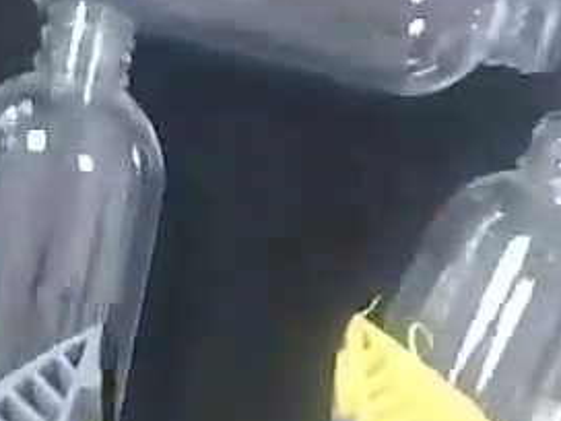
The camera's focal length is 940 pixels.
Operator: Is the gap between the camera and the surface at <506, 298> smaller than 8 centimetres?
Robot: no
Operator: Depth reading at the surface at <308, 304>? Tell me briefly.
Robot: The depth of the surface at <308, 304> is 21.4 centimetres.
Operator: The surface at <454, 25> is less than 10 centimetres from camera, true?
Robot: no
